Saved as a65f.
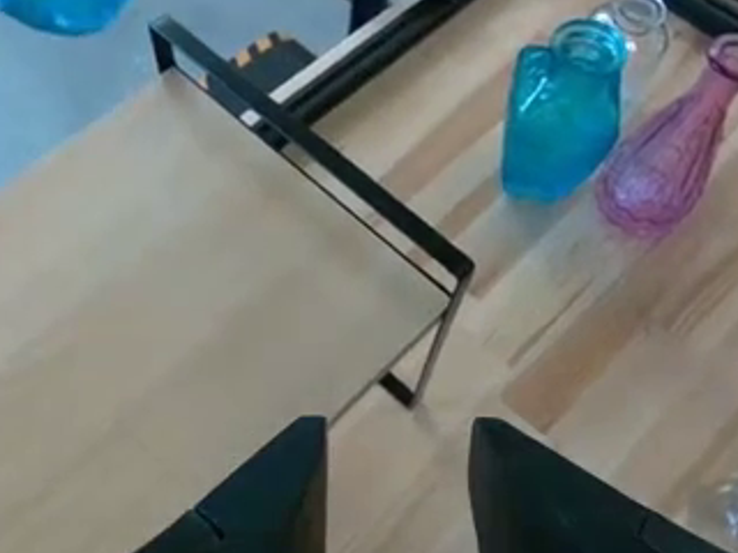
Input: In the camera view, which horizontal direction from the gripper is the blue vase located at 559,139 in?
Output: right
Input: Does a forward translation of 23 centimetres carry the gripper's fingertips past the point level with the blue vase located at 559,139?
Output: no
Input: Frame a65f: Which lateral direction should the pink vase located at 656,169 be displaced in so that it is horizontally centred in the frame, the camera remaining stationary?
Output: left
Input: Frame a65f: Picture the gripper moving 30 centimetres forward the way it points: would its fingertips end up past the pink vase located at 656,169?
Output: no
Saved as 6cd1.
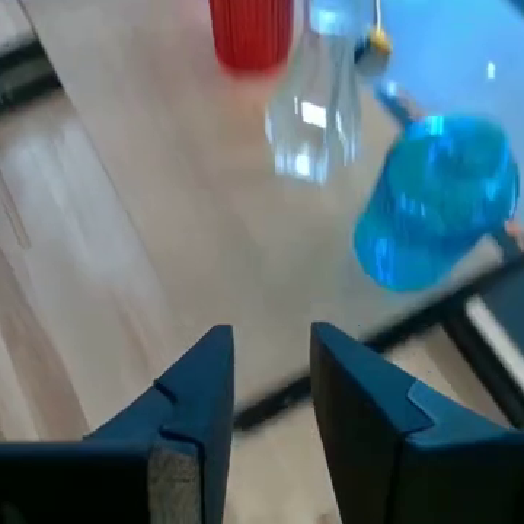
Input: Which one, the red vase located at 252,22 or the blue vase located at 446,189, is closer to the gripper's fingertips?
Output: blue vase
